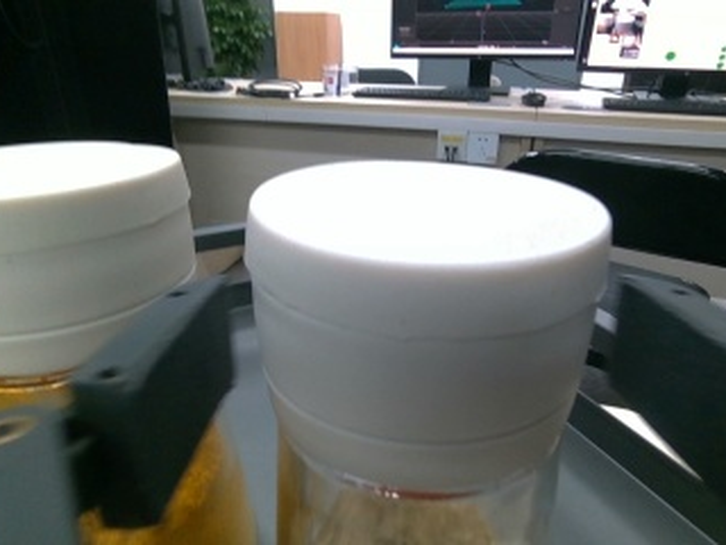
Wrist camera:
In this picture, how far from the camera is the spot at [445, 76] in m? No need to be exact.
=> 2.0
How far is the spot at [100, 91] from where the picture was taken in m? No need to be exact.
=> 1.3
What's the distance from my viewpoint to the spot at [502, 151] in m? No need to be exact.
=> 1.4
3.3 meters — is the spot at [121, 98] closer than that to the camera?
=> Yes
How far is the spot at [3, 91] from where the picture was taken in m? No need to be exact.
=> 1.3
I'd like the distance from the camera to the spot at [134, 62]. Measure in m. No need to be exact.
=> 1.3
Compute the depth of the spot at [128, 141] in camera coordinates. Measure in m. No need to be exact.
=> 1.4
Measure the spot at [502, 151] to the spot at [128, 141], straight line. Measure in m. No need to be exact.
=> 1.1
